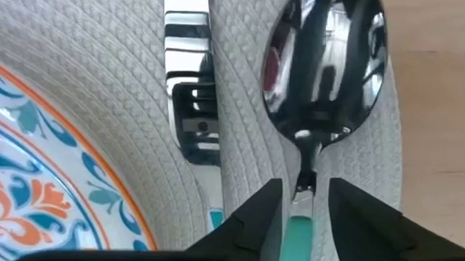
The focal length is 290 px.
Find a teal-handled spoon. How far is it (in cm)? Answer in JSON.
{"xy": [325, 56], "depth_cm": 9.1}
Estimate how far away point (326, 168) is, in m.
0.113
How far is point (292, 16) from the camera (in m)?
0.088
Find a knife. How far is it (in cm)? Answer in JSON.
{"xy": [186, 65], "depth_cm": 9.9}
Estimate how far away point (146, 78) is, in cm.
10.2
